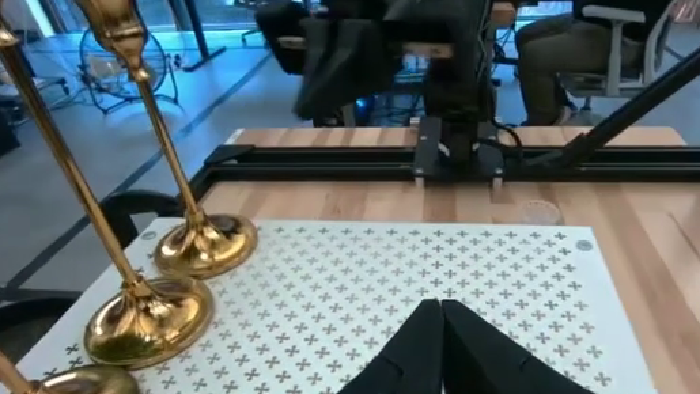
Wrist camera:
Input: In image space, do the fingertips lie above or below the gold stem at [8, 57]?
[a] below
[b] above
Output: a
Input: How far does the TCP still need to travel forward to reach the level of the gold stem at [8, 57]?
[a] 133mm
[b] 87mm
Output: b
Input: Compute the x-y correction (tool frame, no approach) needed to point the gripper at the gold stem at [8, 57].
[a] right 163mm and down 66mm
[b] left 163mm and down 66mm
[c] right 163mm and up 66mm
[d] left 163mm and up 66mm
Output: d
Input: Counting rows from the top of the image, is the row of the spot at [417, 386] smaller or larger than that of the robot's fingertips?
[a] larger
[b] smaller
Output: a
